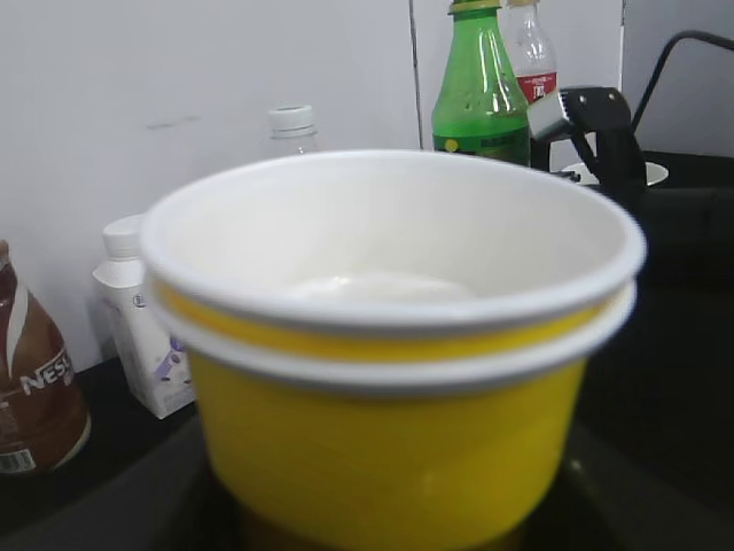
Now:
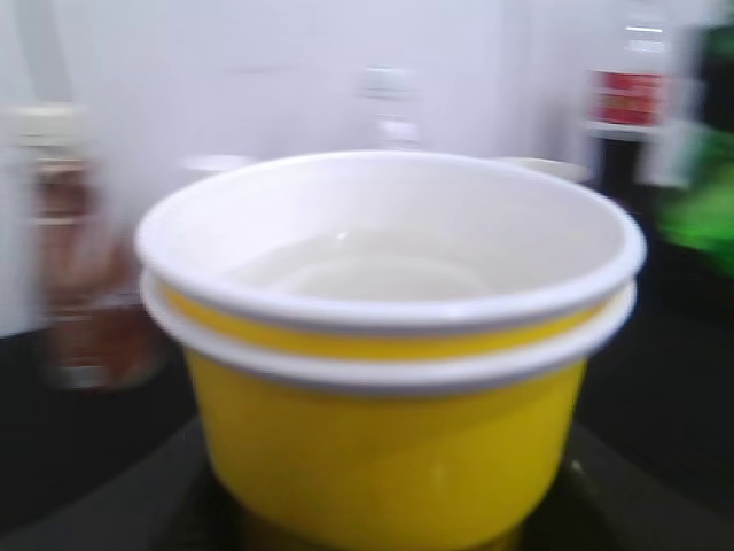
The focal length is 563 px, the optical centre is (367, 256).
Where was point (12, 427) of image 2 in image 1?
out of view
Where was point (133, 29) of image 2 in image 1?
out of view
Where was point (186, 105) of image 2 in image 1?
out of view
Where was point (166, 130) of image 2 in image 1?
out of view
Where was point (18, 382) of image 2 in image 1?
out of view
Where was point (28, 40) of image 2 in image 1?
out of view
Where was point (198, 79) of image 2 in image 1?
out of view
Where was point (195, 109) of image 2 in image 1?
out of view
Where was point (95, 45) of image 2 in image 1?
out of view
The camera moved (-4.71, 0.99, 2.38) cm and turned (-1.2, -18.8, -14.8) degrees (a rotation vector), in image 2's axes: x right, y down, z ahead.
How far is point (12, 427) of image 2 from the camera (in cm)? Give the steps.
In image 1: out of view, so can't triangulate
Depth by eye: about 29.3 cm
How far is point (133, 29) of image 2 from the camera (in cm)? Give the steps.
In image 1: out of view, so can't triangulate
Depth by eye: about 34.4 cm
